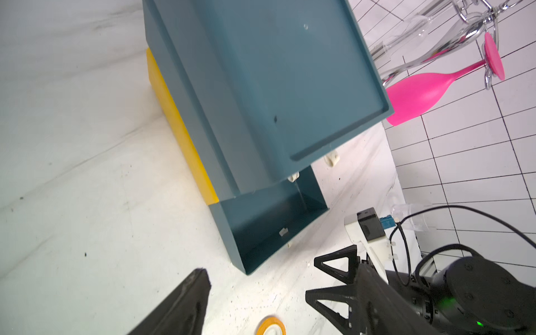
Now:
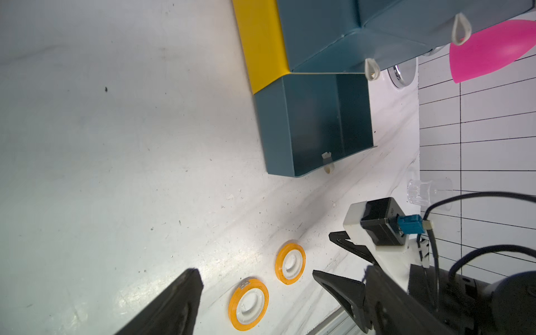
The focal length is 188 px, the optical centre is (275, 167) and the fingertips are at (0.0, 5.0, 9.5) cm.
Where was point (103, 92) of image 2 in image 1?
[83, 258]
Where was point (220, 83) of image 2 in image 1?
[177, 207]
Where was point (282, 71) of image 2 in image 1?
[216, 198]
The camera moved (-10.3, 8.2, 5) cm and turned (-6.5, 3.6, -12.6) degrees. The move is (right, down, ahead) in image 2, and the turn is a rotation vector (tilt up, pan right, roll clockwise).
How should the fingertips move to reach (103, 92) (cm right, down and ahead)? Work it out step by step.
Same point in image 1: (83, 258)
Lens distortion: small, but non-square pixels can throw off triangulation
Depth ≈ 16.0 cm
Right of the camera ≈ -14.7 cm
Down from the camera ≈ -6.0 cm
From the fingertips = (right, down, depth) − fingertips = (-14.7, -6.0, 16.0) − (0.0, 5.0, 9.5) = (-14.7, -11.0, 6.5) cm
Is that point where the fingertips would close? no
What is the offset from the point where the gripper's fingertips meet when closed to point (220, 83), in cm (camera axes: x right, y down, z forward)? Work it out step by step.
Same point in image 1: (177, 207)
Lens distortion: small, but non-square pixels can throw off triangulation
Depth ≈ 22.2 cm
Right of the camera ≈ -6.5 cm
Down from the camera ≈ -9.4 cm
From the fingertips = (right, down, depth) − fingertips = (-6.5, -9.4, 22.2) − (0.0, 5.0, 9.5) = (-6.5, -14.4, 12.7) cm
Is that point where the fingertips would close? no
